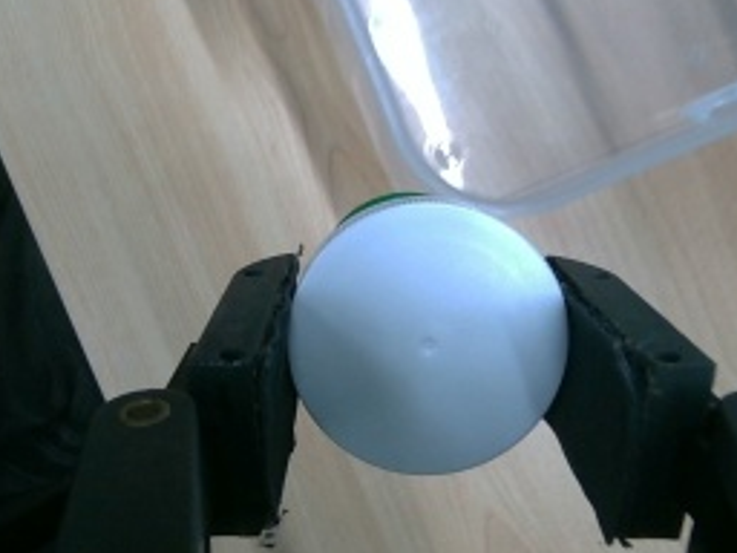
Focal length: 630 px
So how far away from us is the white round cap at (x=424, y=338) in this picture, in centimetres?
8.6 cm.
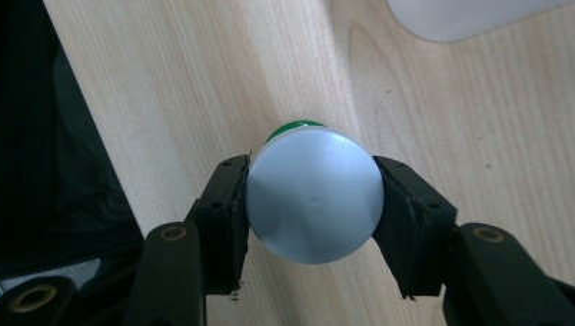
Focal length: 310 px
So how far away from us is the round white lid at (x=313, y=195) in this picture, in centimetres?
8.6 cm.
